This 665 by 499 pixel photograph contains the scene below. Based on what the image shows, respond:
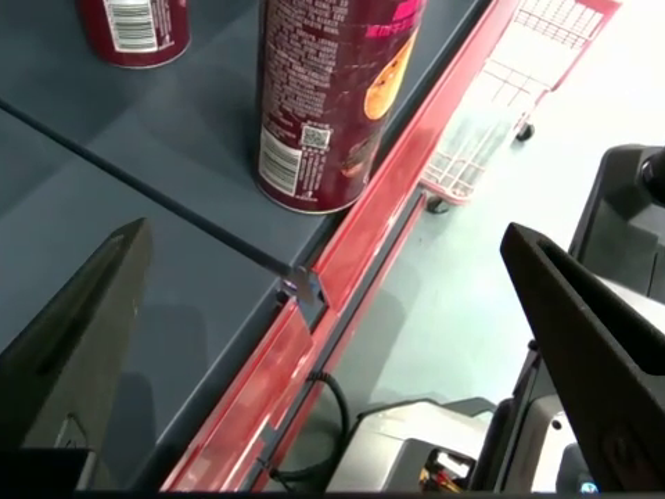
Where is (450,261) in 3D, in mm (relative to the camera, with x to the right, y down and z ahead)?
(356, 38, 1415)

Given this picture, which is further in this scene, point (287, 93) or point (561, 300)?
point (287, 93)

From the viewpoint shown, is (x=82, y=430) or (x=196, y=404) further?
(x=196, y=404)

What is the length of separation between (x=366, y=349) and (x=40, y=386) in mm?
1168

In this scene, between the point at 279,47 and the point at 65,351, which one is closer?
the point at 65,351

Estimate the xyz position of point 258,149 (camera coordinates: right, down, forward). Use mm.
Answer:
(-39, -52, 235)

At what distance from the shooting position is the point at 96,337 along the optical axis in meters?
0.087

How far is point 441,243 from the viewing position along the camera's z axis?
4.735 ft

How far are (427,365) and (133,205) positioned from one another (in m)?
1.096

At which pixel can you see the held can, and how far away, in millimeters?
[135, 28], 252 millimeters

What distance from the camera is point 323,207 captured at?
9.58 inches

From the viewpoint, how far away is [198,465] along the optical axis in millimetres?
185

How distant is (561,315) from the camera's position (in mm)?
107

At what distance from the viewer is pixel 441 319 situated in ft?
4.271

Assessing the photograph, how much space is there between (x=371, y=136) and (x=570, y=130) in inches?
74.57

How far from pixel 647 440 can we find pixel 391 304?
1.220 meters

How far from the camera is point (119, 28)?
24.9 centimetres

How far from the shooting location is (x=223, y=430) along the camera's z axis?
195 mm

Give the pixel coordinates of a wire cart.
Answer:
[504, 97]
